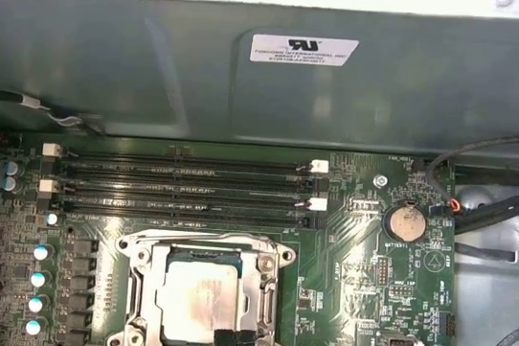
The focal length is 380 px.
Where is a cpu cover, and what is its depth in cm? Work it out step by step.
Location: (267, 291)
Edge pixels: (128, 295), (275, 305)
Size in the image = √((275 − 128)² + (305 − 295)²) = 147 px
Actual size ≈ 8.1 cm
Distance from the camera = focal length × actual size ÷ size in the image = 380 × 8.1 ÷ 147 = 20.9 cm
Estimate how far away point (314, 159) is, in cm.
20.5
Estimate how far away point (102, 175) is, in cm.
22.1
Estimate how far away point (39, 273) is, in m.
0.210
